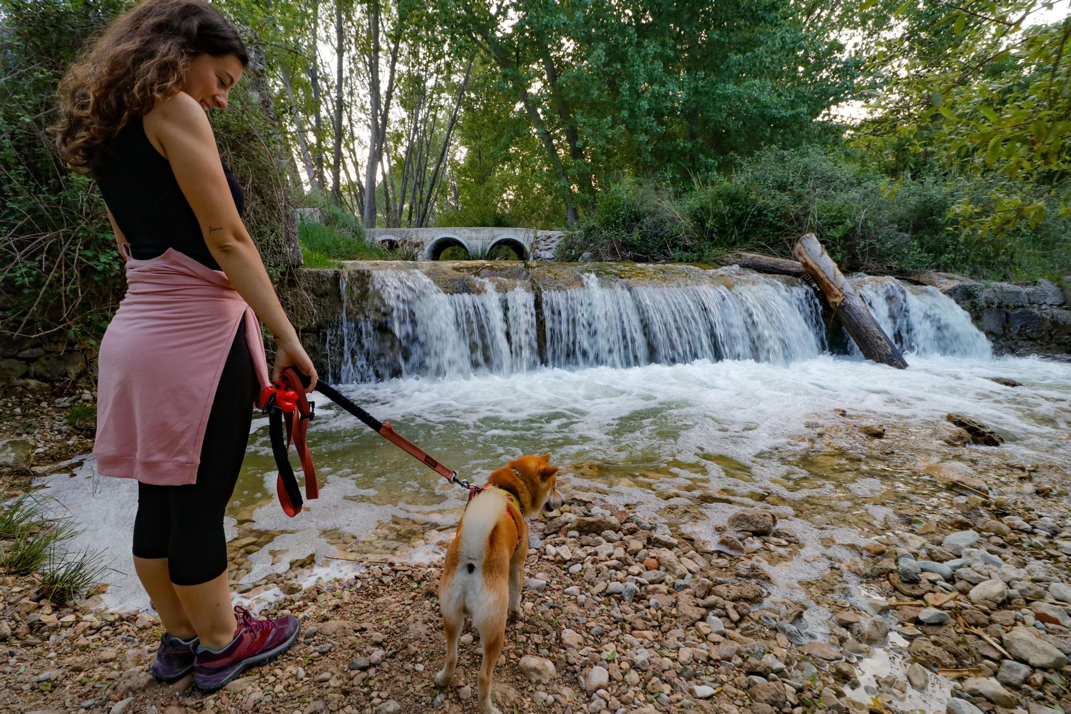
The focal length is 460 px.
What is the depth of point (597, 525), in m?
2.682
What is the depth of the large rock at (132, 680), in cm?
154.0
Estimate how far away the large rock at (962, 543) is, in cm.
244.7
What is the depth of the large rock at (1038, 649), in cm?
167.9
